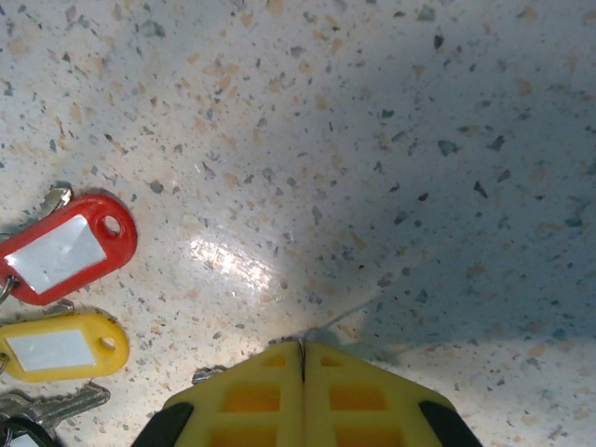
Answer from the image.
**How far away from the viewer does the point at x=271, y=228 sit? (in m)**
Approximately 0.091 m

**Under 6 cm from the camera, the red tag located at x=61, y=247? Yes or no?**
No

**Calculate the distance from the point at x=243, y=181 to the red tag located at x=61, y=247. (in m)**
Approximately 0.060 m

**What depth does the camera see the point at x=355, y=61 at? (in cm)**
Approximately 7.6 cm

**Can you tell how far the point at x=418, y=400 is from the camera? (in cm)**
Approximately 6.3 cm

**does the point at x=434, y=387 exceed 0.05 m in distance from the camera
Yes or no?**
Yes

